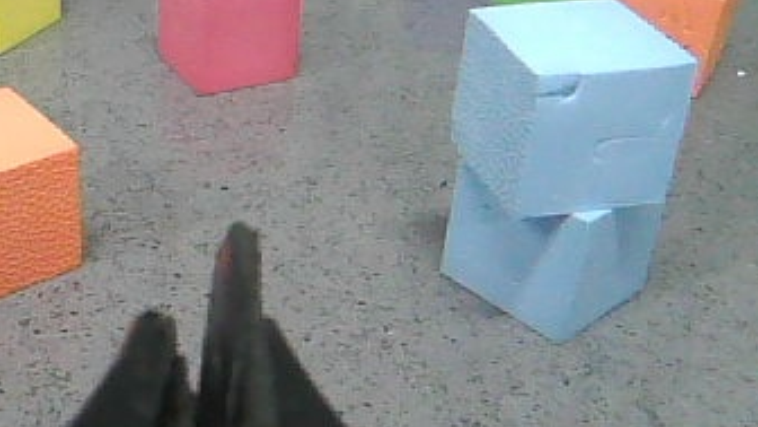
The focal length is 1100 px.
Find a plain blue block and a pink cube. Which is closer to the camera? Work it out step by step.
Plain blue block: pixel (571, 93), depth: about 38.7 cm
Pink cube: pixel (231, 3), depth: about 58.6 cm
Comparison: 38.7 < 58.6
Closer: plain blue block
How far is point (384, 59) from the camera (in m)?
0.655
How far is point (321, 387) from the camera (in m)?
0.413
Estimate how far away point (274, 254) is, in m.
0.483
